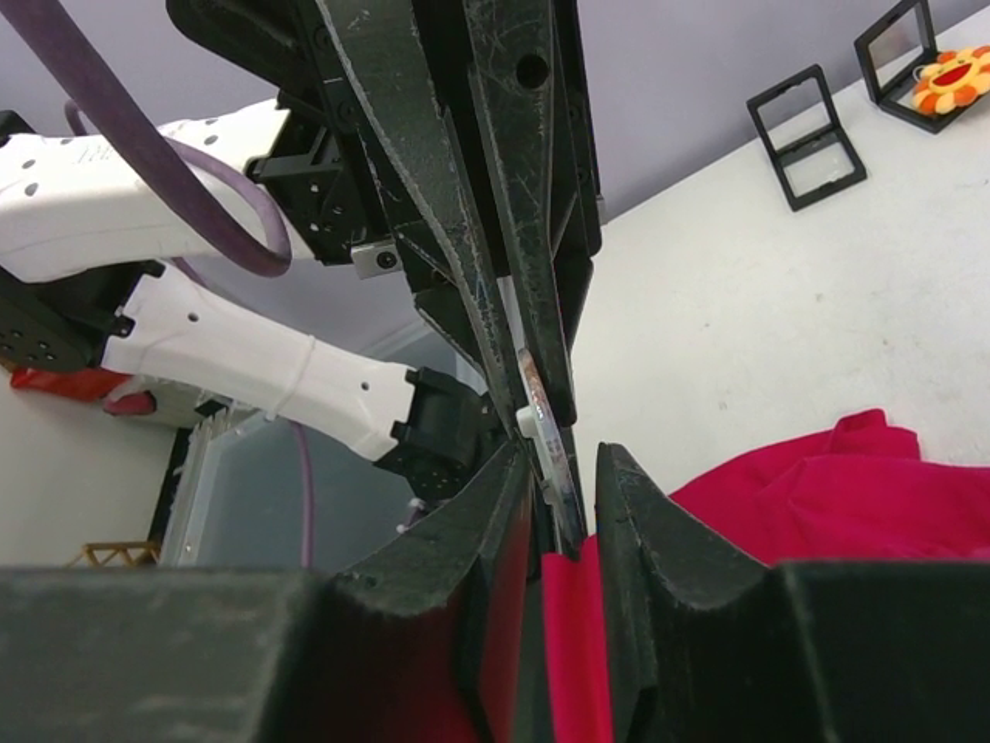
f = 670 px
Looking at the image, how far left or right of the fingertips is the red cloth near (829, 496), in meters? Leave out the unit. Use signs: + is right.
0.163

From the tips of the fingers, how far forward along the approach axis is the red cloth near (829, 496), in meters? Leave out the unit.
0.129

